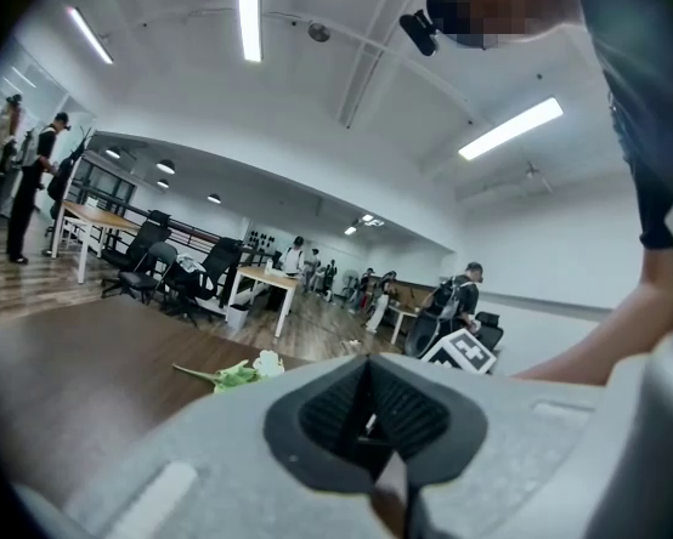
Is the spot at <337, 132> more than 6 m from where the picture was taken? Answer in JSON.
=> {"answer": false}
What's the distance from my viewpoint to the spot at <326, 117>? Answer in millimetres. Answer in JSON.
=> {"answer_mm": 2344}
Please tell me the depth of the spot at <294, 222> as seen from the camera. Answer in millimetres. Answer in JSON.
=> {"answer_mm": 4942}
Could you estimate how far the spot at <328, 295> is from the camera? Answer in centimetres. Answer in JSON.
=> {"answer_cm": 543.0}
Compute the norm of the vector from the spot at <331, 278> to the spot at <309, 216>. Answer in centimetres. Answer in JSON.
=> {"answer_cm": 184.1}
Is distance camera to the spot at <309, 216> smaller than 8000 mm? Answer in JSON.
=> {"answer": true}
